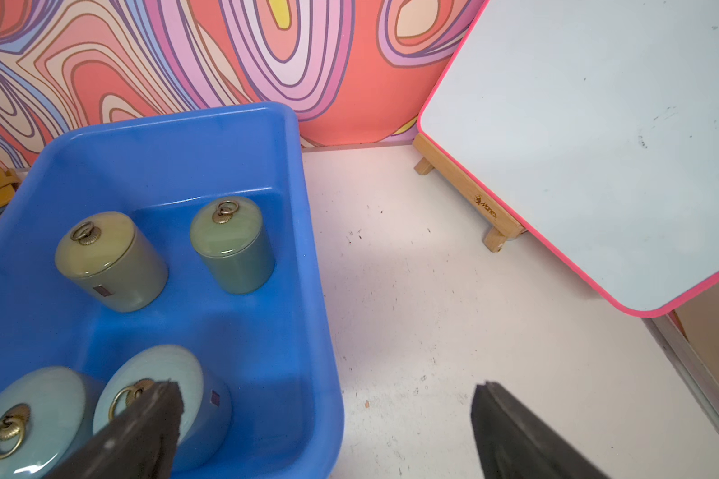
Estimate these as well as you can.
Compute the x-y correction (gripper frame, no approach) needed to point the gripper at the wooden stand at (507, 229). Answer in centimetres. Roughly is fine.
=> right by 21 cm and down by 8 cm
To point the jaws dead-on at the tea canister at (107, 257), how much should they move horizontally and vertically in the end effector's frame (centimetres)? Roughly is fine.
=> left by 24 cm and down by 8 cm
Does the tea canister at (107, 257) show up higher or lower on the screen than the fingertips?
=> higher
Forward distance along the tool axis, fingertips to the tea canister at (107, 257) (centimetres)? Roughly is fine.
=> 21 cm
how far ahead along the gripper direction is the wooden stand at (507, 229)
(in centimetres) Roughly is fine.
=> 27 cm
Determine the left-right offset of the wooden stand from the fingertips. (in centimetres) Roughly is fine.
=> right by 21 cm
